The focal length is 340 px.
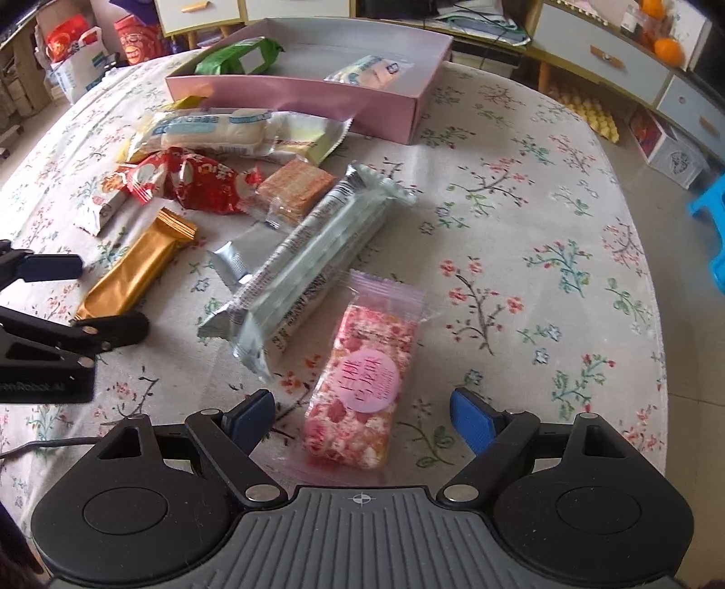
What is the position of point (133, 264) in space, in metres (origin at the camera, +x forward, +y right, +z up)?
(0.177, -0.145, 0.030)

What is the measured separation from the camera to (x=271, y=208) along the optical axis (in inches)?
7.53

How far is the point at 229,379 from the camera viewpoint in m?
0.162

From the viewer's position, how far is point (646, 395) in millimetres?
155

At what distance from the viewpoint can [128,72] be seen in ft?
1.171

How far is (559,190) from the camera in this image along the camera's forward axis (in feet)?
0.759

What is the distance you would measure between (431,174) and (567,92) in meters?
1.160

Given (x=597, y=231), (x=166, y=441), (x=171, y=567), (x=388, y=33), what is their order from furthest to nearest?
(x=388, y=33) > (x=597, y=231) > (x=166, y=441) > (x=171, y=567)

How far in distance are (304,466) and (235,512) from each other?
3.87 inches

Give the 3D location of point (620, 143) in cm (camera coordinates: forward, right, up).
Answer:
(82.8, 91.5, 60.2)

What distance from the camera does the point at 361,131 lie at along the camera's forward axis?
24.8cm

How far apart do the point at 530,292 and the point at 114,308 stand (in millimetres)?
253

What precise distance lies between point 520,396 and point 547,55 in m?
1.071

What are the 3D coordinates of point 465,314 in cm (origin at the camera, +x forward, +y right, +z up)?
(18.1, 5.6, -0.1)

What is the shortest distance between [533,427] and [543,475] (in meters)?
0.025

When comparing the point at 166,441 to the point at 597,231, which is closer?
the point at 166,441

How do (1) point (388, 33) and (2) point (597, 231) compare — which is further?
(1) point (388, 33)

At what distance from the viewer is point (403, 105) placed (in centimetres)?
21.4

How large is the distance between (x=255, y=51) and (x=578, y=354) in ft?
1.298

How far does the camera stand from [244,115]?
217mm

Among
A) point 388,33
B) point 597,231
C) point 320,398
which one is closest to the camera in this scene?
point 320,398

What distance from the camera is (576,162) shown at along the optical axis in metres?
0.253

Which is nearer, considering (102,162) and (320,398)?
(320,398)
